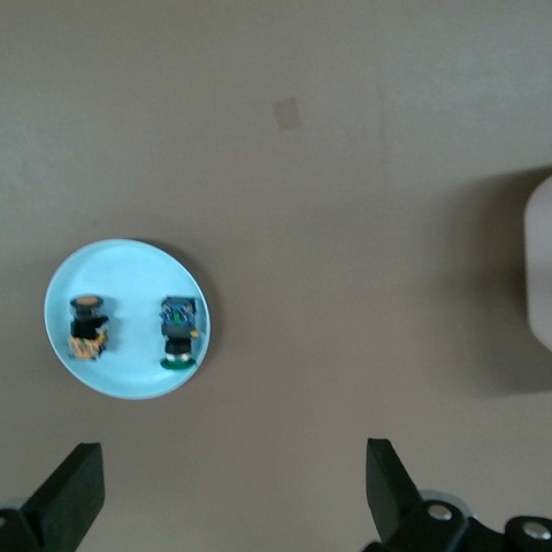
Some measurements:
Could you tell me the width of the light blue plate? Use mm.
186
